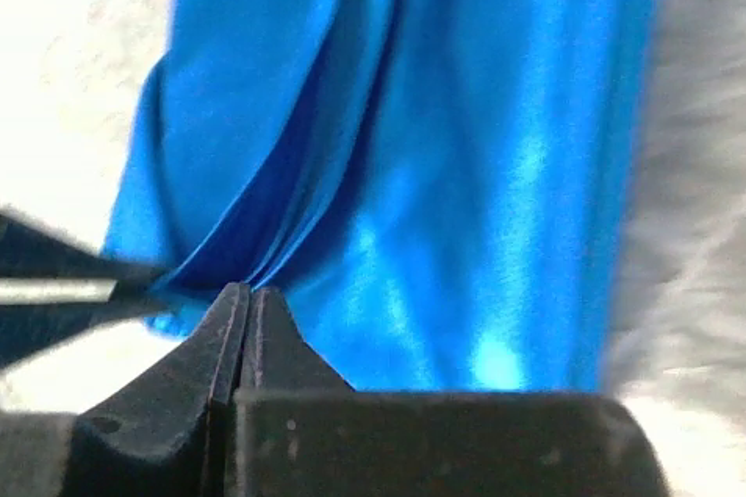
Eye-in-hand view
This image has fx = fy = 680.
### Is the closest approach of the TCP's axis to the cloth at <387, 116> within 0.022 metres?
no

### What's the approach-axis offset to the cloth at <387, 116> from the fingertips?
0.065 metres

